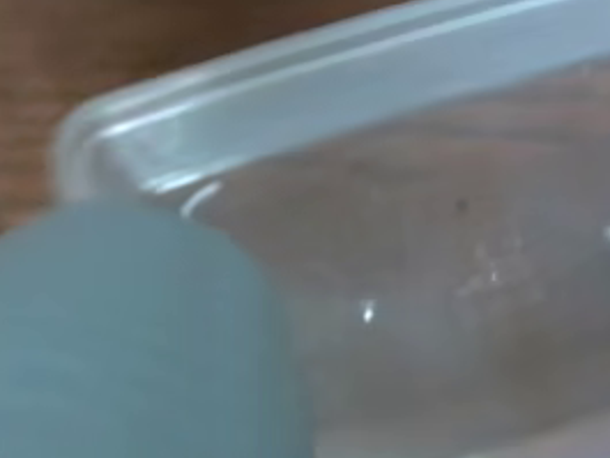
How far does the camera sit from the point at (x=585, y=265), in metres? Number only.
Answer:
0.343
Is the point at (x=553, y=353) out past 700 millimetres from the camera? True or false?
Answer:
false
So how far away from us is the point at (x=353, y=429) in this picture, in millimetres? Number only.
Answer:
328
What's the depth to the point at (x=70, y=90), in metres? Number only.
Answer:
0.339
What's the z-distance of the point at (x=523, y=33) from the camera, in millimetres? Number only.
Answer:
288
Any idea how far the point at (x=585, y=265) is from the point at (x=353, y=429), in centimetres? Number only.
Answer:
13.1
